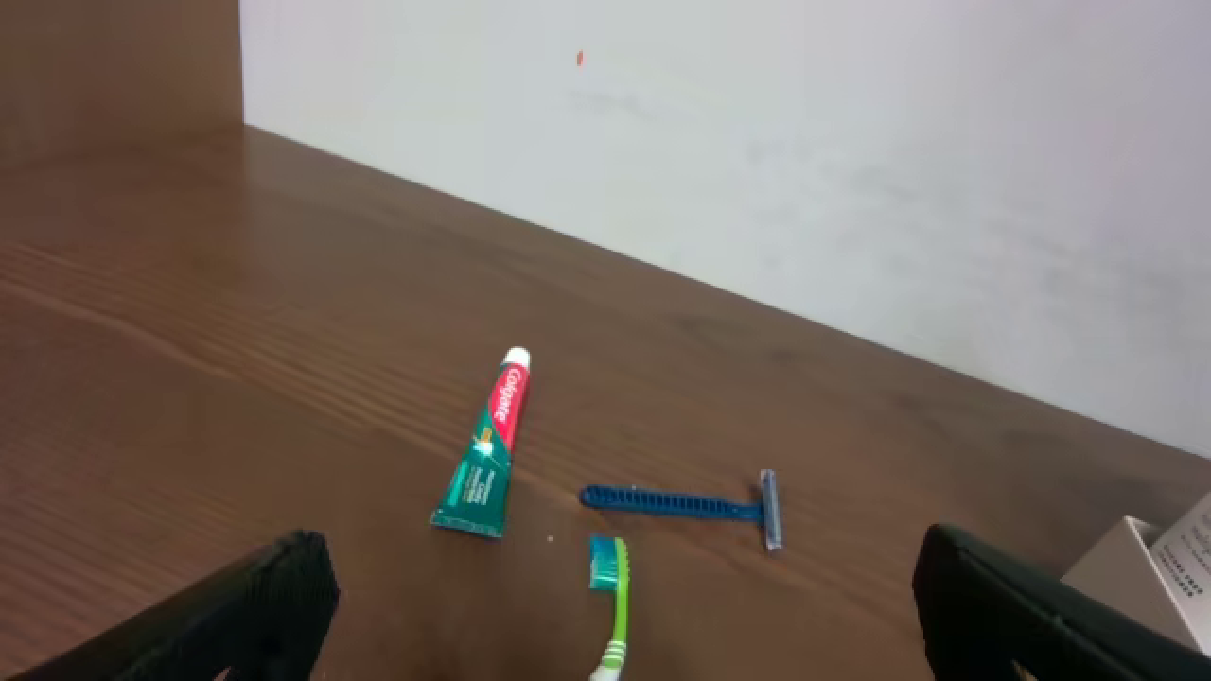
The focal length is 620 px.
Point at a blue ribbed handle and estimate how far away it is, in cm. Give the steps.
Pixel: (632, 500)
Opposite edges: (582, 494), (760, 513)
Span in pixels = sqrt((760 - 582)**2 + (513 - 494)**2) = 179 px
Real span ~ 10.5 cm
Depth = focal length * real span / span in pixels = 620 * 10.5 / 179 = 36.4 cm
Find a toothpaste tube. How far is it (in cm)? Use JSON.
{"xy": [468, 511], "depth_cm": 29.6}
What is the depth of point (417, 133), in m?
0.626
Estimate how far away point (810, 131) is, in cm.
53.5
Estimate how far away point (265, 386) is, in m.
0.344
